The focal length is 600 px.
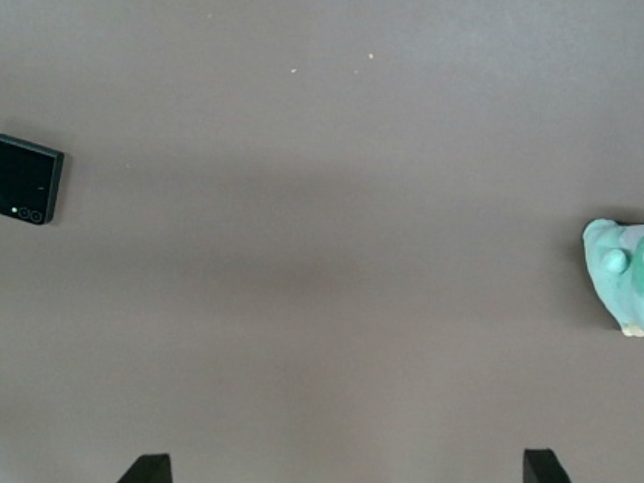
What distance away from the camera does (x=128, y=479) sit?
0.141 metres

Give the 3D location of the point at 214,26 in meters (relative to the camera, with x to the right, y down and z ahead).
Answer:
(-0.107, -0.217, 0.616)

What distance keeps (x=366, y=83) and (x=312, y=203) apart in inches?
5.46

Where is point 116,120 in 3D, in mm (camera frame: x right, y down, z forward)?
(-215, -127, 653)

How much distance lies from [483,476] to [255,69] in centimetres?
54.0

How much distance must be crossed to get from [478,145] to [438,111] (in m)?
0.055

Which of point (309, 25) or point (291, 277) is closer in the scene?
point (309, 25)

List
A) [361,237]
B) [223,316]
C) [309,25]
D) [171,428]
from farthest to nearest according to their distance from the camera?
[171,428], [223,316], [361,237], [309,25]

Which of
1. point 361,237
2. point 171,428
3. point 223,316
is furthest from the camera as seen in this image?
point 171,428

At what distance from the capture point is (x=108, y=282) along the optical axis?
0.701 metres

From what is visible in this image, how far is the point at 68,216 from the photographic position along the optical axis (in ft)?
2.253

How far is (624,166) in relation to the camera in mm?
596

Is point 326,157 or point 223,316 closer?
point 326,157

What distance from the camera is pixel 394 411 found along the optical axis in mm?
699

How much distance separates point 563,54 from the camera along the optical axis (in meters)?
0.578

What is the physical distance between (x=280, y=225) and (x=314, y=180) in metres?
0.062

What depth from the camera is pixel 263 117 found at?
0.633 m

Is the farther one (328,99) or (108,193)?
(108,193)

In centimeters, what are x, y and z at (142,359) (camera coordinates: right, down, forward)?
(-20.8, 13.8, 72.1)

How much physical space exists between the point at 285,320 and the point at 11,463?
0.402 metres

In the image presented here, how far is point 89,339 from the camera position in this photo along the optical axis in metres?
0.722

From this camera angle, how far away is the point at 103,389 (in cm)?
73.7

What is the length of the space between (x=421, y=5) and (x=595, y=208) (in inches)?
11.00
